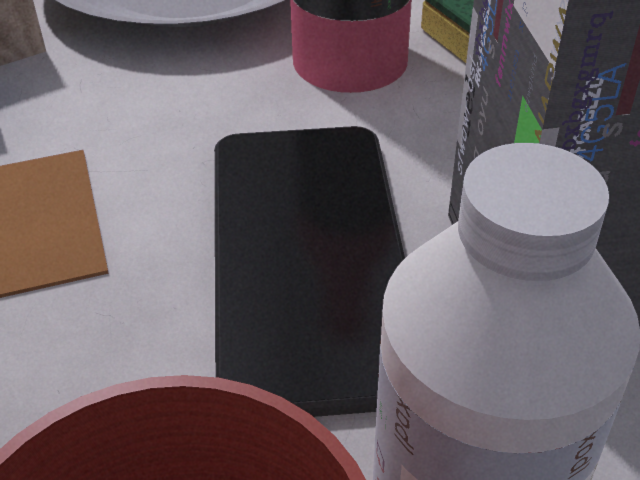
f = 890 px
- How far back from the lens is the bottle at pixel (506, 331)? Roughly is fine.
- ~7 in
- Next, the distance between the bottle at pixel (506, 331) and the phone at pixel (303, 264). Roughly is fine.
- ~6 in
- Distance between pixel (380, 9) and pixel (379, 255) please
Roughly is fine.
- ~5 in
